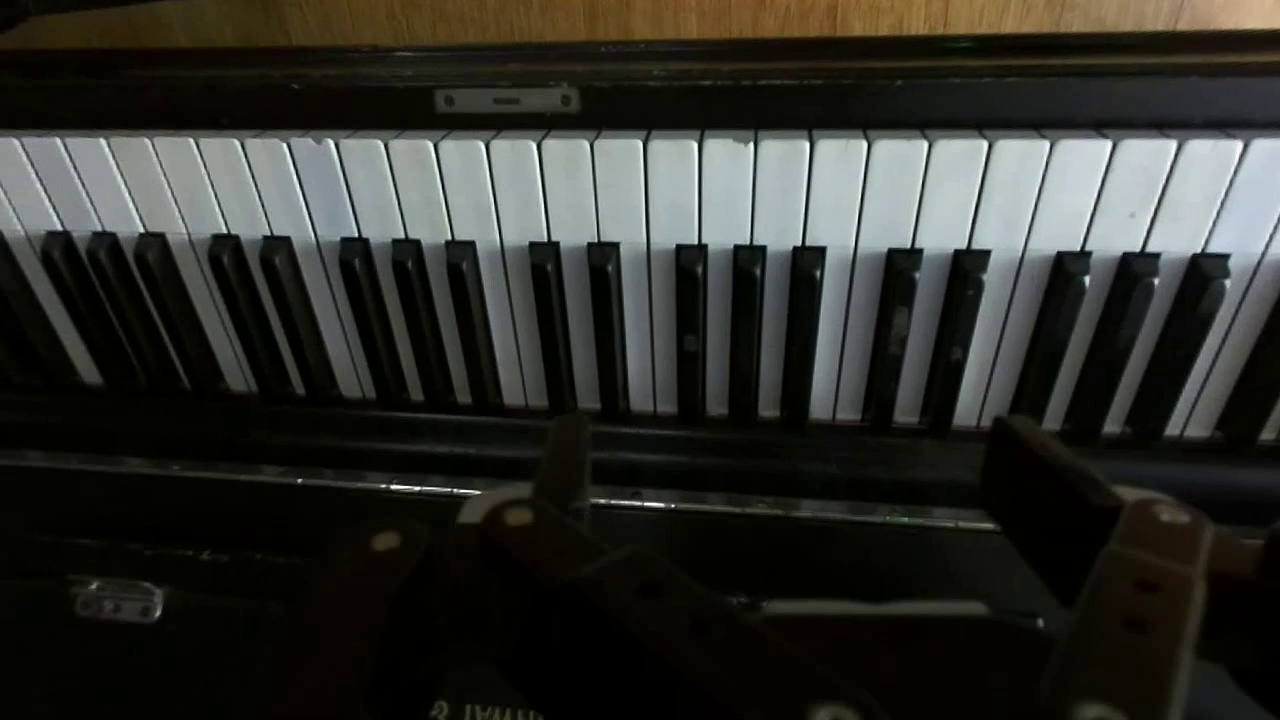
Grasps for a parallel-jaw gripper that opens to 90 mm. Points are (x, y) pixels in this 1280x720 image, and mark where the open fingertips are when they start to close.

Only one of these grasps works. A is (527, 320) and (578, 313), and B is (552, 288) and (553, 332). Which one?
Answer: A

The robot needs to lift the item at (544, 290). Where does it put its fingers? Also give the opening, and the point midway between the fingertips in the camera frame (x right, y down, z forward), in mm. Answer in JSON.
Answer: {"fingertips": [[528, 317], [579, 324]], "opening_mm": 26, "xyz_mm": [-45, -21, 366]}

